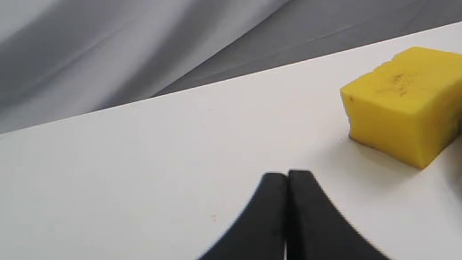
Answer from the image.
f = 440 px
Compared with the jaws, the sponge at [416, 101] is off to the right.
The sponge at [416, 101] lies at roughly 15.5 inches from the camera.
